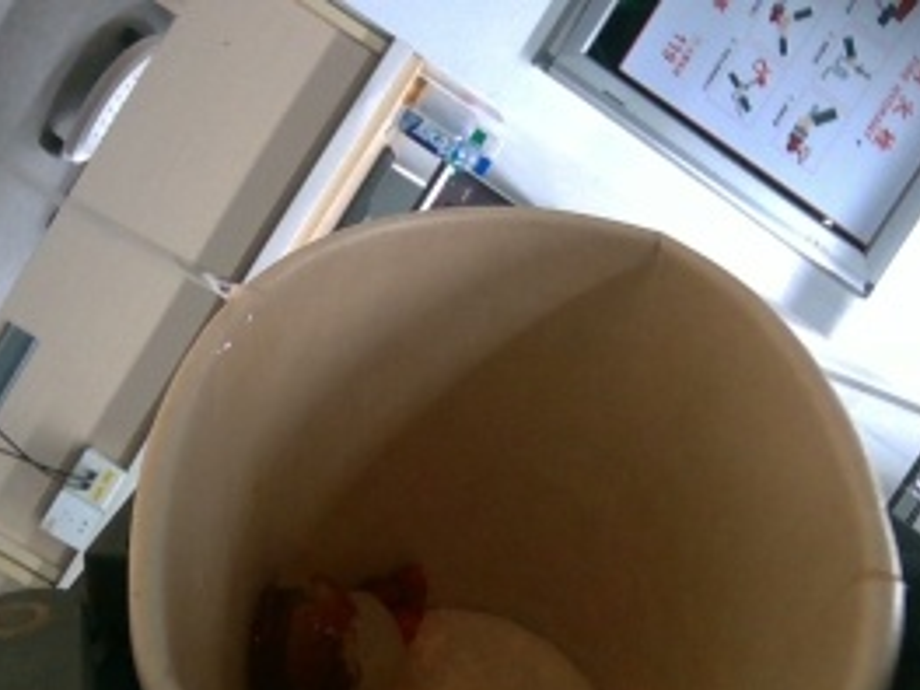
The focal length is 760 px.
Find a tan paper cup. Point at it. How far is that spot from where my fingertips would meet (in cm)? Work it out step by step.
Where the fingertips would meet: at (470, 464), depth ≈ 11.2 cm
Tan paper cup: at (498, 397), depth ≈ 12.7 cm
Ahead = object depth - fingertip depth = 12.7 - 11.2 = 1.5 cm
Right of the fingertips ≈ 0.6 cm
Down from the fingertips ≈ -1.0 cm
Straight-line distance = √(ahead² + right² + down²) = √(1.5² + 0.6² + (-1.0)²) = 1.9 cm
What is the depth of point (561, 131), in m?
1.389
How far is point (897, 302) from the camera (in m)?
1.466
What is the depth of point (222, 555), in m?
0.090
